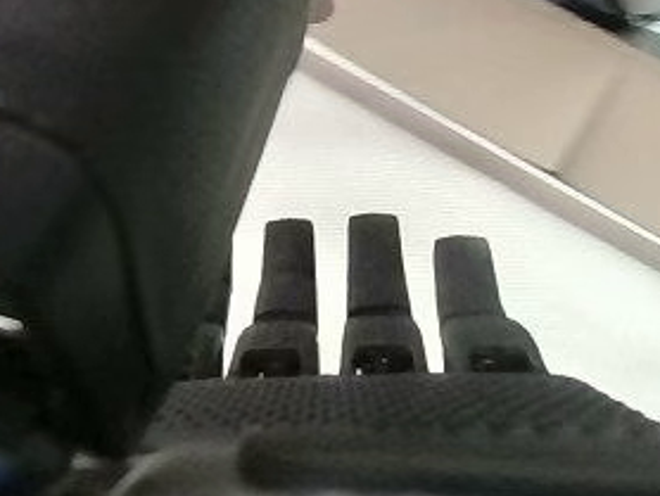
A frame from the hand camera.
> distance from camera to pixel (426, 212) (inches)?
It's about 10.1 in away.
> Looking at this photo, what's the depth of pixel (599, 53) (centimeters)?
About 39.2 cm.
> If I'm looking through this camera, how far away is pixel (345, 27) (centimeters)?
The camera is 39.8 cm from pixel (345, 27).
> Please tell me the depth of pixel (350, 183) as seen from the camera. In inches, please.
10.2 in, roughly.
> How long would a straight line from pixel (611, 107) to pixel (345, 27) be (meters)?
Somewhere around 0.147 m.
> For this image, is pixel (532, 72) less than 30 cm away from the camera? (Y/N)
N
